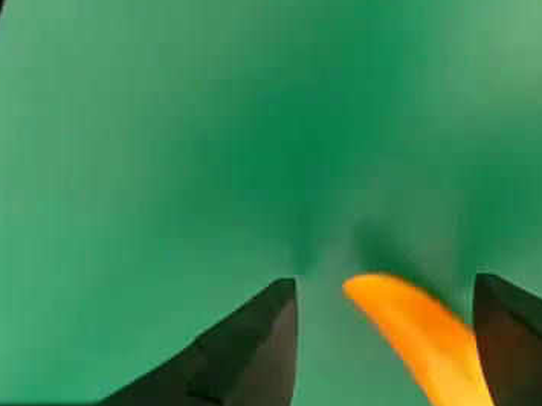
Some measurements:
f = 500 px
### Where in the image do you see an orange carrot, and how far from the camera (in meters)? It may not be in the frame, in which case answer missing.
429,357, 0.105 metres

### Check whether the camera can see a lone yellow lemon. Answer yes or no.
No

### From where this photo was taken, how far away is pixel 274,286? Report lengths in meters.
0.099

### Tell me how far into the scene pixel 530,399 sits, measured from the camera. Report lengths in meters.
0.075

